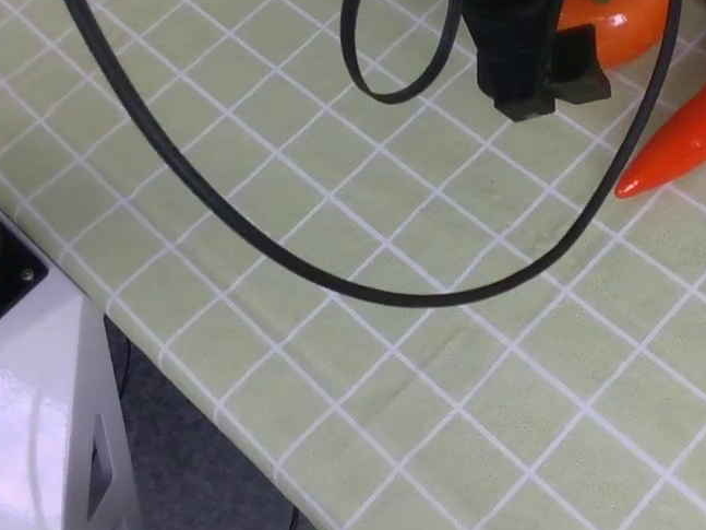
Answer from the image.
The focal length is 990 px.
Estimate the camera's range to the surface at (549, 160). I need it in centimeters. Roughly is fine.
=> 53
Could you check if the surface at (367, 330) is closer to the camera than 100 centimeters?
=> Yep
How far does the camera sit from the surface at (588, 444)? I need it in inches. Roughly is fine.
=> 18
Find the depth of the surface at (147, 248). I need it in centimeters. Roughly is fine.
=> 58
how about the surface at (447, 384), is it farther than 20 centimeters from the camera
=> Yep
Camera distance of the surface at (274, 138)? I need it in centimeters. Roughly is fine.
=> 59
